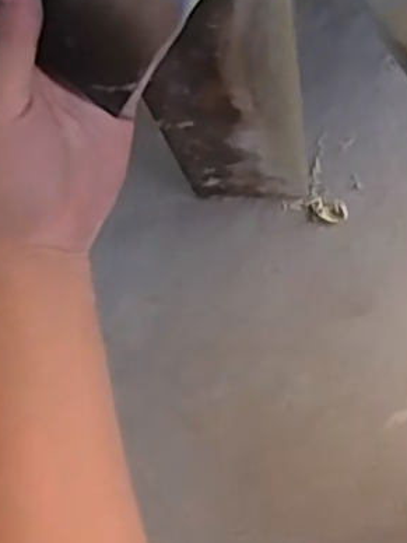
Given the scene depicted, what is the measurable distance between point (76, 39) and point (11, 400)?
0.491 feet

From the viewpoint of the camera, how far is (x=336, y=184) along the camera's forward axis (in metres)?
0.606

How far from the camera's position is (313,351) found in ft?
2.019

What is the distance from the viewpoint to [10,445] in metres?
0.326

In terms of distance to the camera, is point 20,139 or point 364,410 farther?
point 364,410

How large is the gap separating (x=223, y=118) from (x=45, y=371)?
0.683 feet

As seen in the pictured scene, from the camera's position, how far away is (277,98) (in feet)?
1.438

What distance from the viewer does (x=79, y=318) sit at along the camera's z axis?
34.7 cm

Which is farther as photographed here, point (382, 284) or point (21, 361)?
point (382, 284)

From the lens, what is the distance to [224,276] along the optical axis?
621mm

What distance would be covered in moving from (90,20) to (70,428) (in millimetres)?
167

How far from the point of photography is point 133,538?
1.110ft

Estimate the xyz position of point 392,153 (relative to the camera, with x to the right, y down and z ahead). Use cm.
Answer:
(14.6, -9.1, 59.4)

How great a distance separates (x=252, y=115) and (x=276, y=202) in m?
0.157

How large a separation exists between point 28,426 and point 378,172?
1.205 feet

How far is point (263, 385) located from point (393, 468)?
0.119 metres

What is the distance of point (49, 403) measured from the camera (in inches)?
13.07

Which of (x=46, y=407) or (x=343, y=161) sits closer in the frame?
(x=46, y=407)

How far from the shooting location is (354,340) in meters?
0.610

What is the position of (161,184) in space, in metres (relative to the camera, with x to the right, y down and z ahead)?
(-0.032, -0.068, 0.614)

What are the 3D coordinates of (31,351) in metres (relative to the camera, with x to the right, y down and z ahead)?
(-0.071, 0.033, 0.334)
